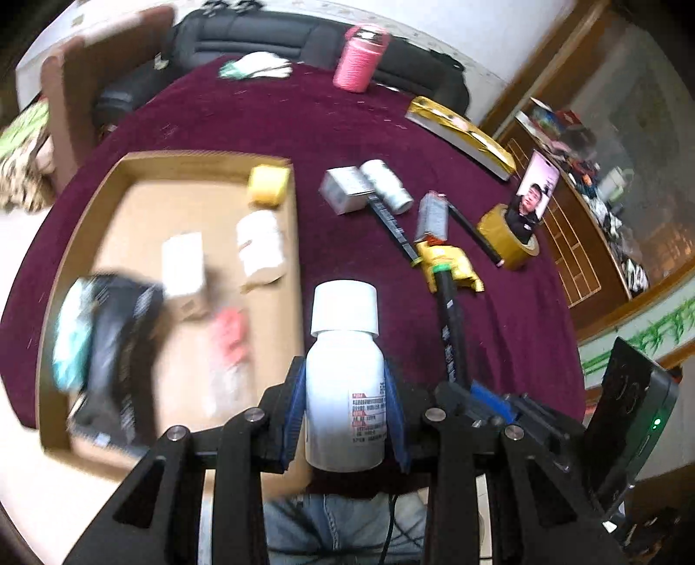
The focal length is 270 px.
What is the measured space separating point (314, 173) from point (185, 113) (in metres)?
0.264

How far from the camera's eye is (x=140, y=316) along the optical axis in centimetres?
14.3

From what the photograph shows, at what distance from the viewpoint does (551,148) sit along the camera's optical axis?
0.858 m

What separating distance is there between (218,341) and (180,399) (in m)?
0.054

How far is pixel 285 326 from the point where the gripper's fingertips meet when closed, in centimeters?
8.4

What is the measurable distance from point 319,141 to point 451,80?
148.6 cm

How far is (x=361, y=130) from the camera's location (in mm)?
422

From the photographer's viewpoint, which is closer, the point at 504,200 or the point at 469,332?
the point at 469,332

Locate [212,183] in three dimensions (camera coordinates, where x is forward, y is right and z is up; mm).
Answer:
(257, -150, 125)

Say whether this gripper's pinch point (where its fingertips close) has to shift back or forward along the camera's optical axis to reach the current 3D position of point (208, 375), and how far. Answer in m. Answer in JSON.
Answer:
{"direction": "forward", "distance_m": 0.043}

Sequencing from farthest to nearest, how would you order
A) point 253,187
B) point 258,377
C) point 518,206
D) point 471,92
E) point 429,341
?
point 471,92, point 518,206, point 429,341, point 253,187, point 258,377

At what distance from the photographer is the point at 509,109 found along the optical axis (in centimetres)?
117.7

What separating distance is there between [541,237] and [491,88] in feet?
5.184

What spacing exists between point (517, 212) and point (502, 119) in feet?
5.107

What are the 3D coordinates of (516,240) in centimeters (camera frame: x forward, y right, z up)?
(34.1, 26.0, 8.1)

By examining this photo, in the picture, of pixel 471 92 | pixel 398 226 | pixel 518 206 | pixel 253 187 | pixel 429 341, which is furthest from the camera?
pixel 471 92

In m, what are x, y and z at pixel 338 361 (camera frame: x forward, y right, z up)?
(0.099, -0.003, -0.026)

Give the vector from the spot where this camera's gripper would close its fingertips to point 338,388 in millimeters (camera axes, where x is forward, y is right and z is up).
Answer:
(-35, -2, -1)

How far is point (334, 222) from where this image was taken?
0.964 feet

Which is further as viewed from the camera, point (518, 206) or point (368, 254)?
point (518, 206)

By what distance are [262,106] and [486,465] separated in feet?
1.731

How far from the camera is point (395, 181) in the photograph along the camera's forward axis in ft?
1.058

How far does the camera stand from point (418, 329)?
26.6 cm

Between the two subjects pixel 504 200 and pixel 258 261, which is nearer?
pixel 258 261

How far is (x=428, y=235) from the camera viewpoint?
0.992ft

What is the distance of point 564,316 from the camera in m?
0.395

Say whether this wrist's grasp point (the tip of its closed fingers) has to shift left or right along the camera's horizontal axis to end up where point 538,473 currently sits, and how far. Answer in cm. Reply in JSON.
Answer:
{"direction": "right", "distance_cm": 5.4}
